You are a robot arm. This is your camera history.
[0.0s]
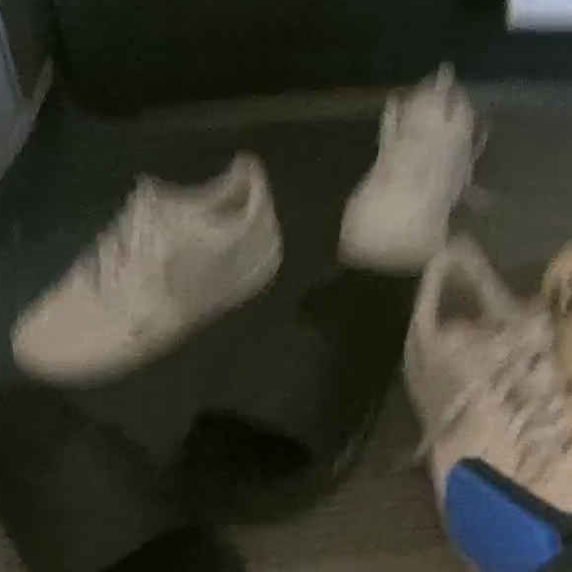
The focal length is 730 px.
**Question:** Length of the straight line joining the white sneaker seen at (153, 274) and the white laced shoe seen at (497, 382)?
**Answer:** 31.8cm.

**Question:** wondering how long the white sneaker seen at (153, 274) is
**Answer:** 28.8cm.

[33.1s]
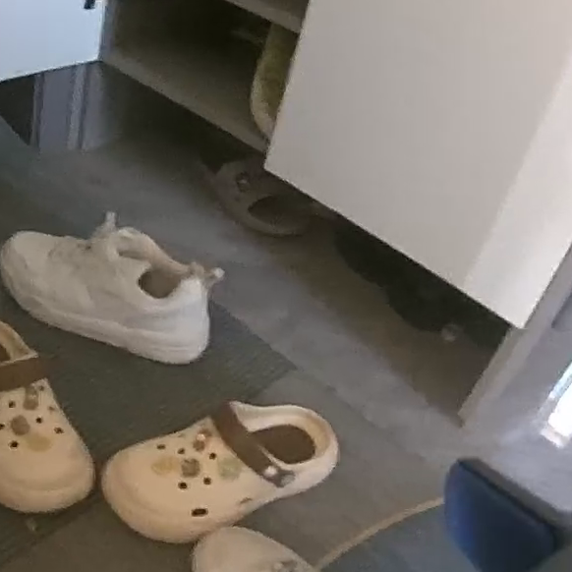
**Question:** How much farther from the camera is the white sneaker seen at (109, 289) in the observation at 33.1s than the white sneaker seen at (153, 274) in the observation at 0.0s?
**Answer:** 20.2cm.

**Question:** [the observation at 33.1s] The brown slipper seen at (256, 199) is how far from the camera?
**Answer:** 115.6cm.

